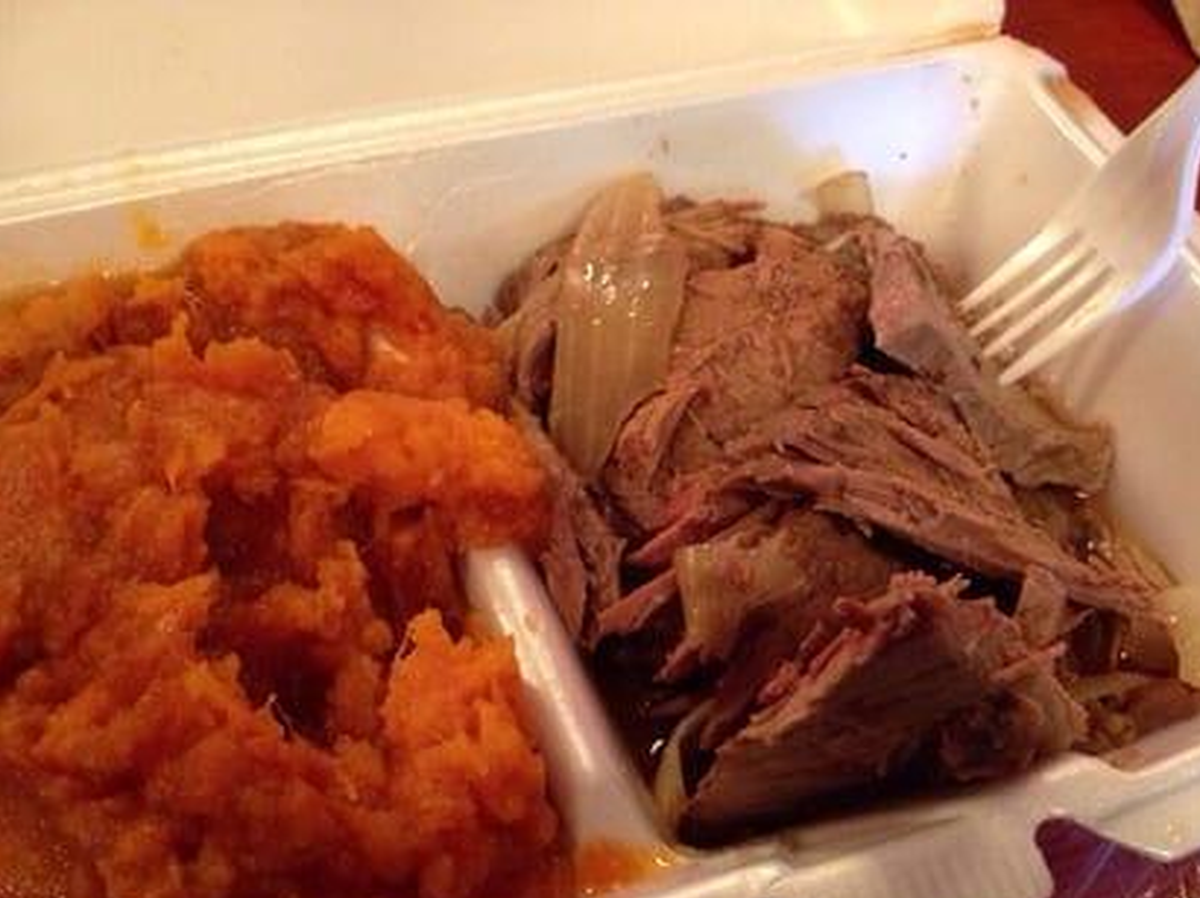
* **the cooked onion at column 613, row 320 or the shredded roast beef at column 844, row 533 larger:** shredded roast beef
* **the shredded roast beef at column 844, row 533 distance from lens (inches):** 13.7
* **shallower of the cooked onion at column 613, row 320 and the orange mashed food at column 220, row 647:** orange mashed food
